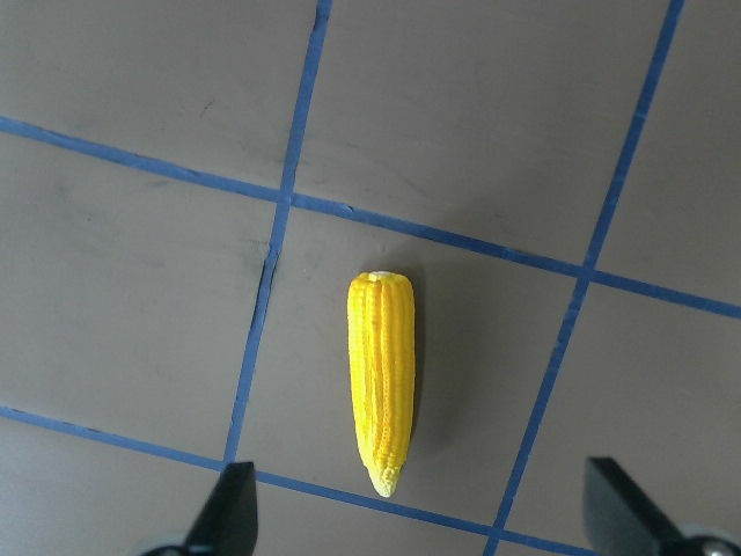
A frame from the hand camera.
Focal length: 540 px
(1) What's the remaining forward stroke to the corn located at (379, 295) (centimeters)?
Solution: 22.3 cm.
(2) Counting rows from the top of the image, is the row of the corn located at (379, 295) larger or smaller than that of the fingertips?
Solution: Smaller.
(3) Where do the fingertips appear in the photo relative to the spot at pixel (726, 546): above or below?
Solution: Above.
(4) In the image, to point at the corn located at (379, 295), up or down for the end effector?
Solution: Up.
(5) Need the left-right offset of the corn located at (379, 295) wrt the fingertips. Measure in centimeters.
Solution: Left by 0.9 cm.
